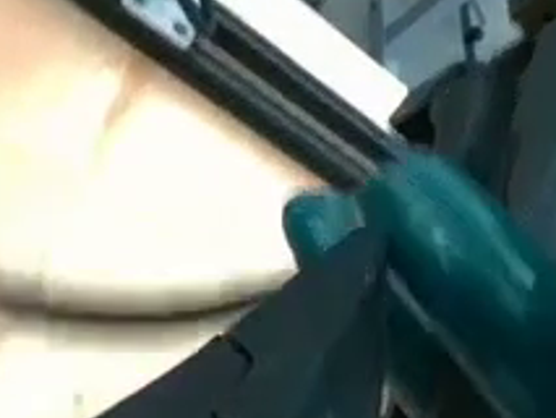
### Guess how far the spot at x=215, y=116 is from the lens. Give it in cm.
54.7cm.

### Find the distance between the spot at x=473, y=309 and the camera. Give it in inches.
4.2in.

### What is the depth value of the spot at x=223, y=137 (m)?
0.540m.

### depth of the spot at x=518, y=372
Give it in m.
0.107m.

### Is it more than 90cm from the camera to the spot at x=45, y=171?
No.

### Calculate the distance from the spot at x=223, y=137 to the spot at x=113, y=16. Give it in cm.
9.8cm.

